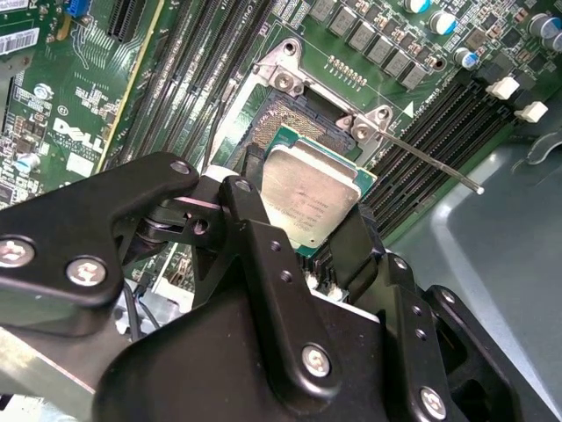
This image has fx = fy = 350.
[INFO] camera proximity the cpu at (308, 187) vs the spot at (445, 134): the cpu at (308, 187)
